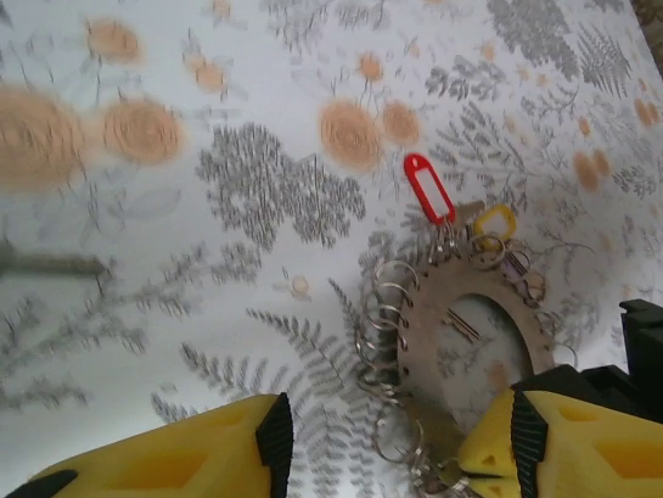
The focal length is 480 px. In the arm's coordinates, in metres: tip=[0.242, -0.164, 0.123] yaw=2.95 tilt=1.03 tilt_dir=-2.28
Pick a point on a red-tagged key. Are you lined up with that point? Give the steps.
Red-tagged key: at (428, 188)
Going straight down, the gripper lands at: (211, 425)
Offset right in the image: about 0.111 m
Offset up in the image: about 0.134 m
Image right, in the arm's axes = (cos(yaw), sin(yaw)) = (cos(2.95), sin(2.95)) = (-0.982, 0.190)
Image up, in the arm's axes = (-sin(yaw), cos(yaw)) = (-0.190, -0.982)
Move = offset right * image right + offset up * image up = 0.111 * (-0.982, 0.190) + 0.134 * (-0.190, -0.982) = (-0.134, -0.110) m
Goal = tip + move = (0.242, -0.164) + (-0.134, -0.110) = (0.108, -0.274) m
Distance to move = sqrt((-0.134)^2 + (-0.110)^2) = 0.173 m
Lined up (within 0.02 m)? 0.173 >= 0.02, so no
